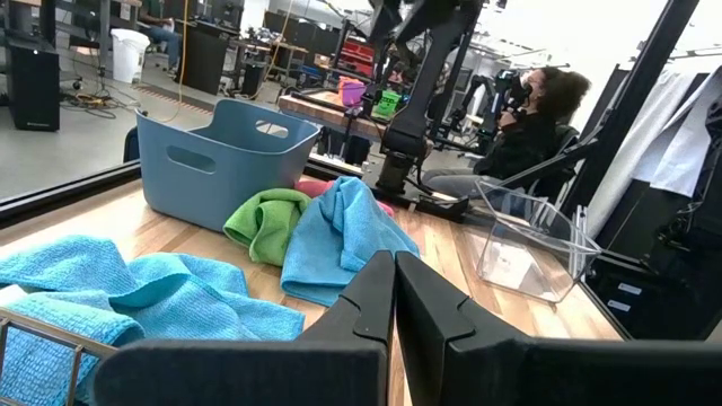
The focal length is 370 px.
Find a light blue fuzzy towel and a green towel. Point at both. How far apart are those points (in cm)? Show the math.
Light blue fuzzy towel: at (174, 294), depth ≈ 26.4 cm
Green towel: at (262, 223), depth ≈ 42.3 cm
Gap across the image ≈ 4.9 cm
Depth gap = 42.3 − 26.4 = 15.9 cm
Total distance = √(gap across the image² + depth gap²) = √(4.9² + 15.9²) = 16.6 cm
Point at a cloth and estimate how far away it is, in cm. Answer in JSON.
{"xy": [645, 139], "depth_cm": 302.0}
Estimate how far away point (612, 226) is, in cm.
306.0
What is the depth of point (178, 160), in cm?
42.6
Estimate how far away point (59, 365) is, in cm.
18.4
